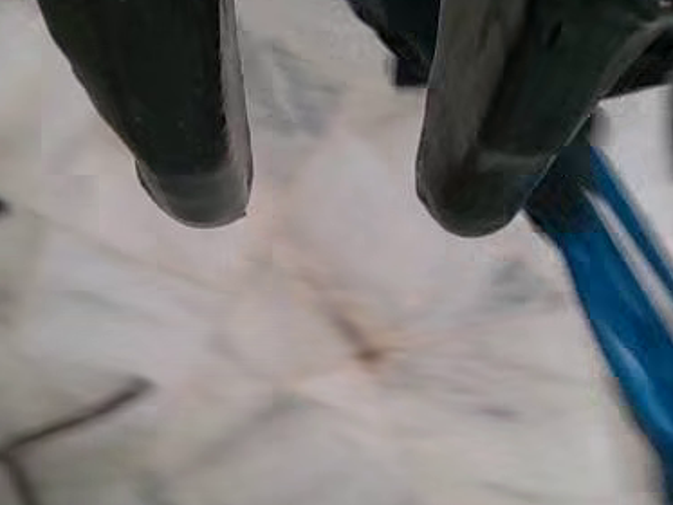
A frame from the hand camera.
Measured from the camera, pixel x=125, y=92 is 6.3cm away.
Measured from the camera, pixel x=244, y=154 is 8.9cm away.
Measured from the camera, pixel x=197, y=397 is 95.5cm away.
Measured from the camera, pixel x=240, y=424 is 97.4cm away.
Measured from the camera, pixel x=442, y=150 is 9.1cm away.
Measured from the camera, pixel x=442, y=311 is 93.6cm away.
